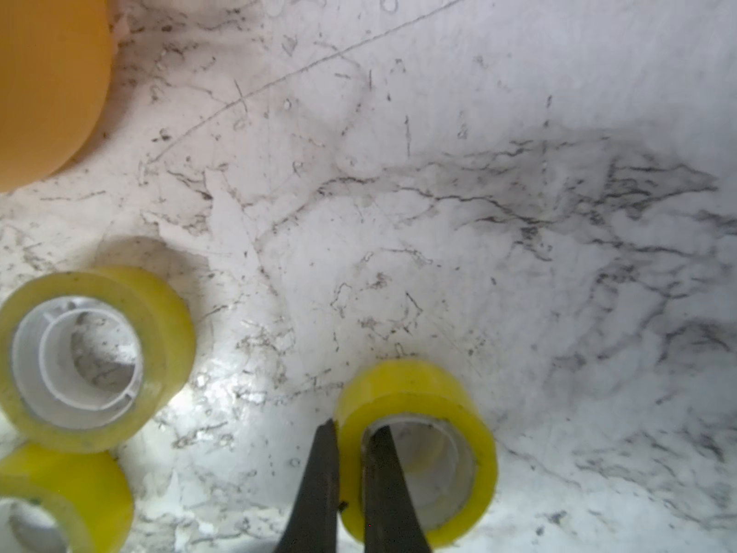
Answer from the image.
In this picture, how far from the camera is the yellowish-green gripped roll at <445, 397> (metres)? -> Depth: 0.084 meters.
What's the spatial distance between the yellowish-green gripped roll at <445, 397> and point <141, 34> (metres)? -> roughly 0.137 meters
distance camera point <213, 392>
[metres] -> 0.103 meters.
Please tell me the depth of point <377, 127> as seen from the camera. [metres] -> 0.102 meters, roughly.
